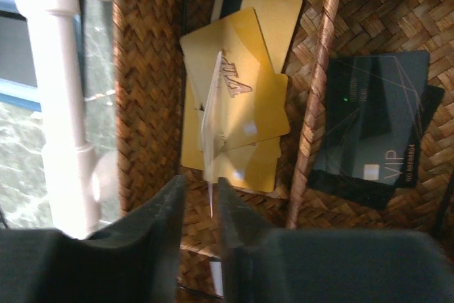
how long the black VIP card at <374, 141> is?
9.9 centimeters.
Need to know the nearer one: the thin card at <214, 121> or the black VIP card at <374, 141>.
The black VIP card.
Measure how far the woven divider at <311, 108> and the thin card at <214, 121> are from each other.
10.0 centimeters.
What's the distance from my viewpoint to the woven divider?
11.7 centimeters.
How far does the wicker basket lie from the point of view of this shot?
16.3 centimeters.
